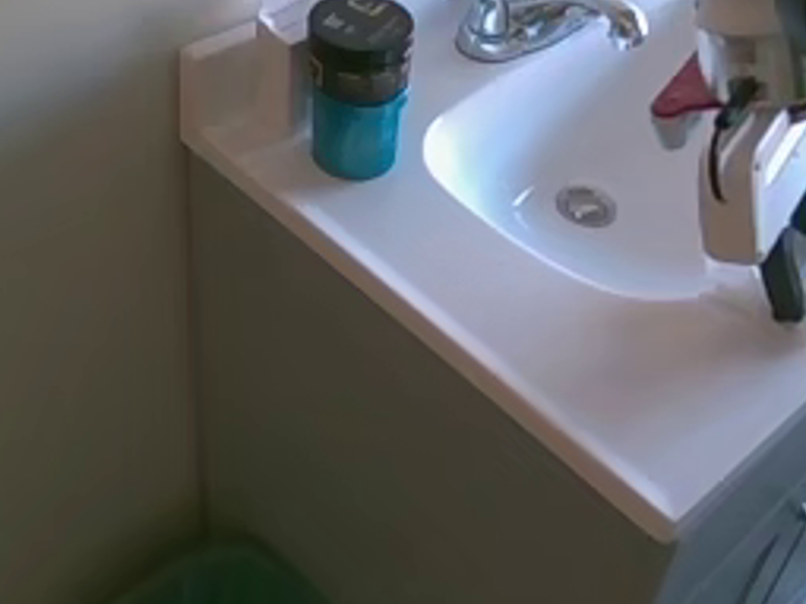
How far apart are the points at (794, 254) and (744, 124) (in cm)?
12.0
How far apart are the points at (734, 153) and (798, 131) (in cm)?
7.9
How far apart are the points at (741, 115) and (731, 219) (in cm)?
6.0
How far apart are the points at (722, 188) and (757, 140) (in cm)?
3.5
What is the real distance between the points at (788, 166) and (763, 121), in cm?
4.1
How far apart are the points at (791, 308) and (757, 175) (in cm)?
15.1
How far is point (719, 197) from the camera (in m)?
0.716
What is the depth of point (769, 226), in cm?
74.1
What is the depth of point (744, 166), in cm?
70.9
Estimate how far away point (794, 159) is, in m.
0.766
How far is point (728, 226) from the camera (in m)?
0.727
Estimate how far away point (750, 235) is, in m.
0.723
